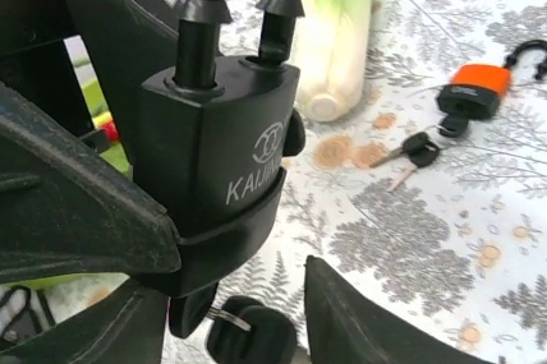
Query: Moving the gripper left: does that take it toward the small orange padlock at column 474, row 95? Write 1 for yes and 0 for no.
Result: 0
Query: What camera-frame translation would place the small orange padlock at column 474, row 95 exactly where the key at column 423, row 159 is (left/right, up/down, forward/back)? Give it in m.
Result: 0.033 m left, 0.048 m down, 0.020 m forward
